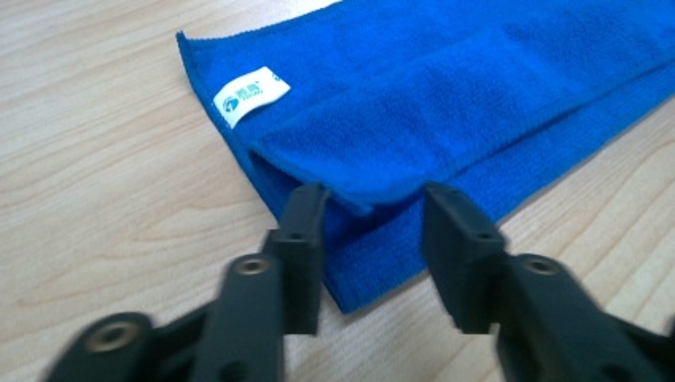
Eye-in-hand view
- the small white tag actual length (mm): 33
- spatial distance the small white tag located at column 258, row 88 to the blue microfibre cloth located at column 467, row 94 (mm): 100
